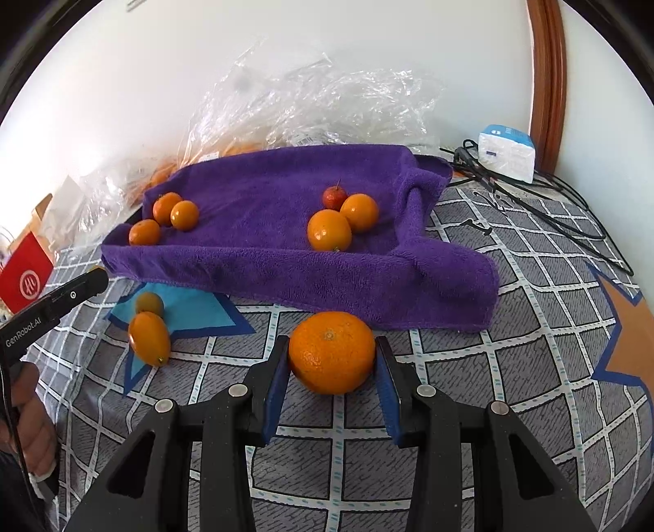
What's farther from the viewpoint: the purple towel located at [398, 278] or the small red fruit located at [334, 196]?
The small red fruit
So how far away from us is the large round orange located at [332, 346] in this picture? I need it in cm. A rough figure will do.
10 centimeters
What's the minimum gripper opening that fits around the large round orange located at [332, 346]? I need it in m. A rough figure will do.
0.04 meters
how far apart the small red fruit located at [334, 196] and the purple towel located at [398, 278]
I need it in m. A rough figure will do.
0.12 meters
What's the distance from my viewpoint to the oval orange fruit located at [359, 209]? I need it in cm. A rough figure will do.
18 centimeters
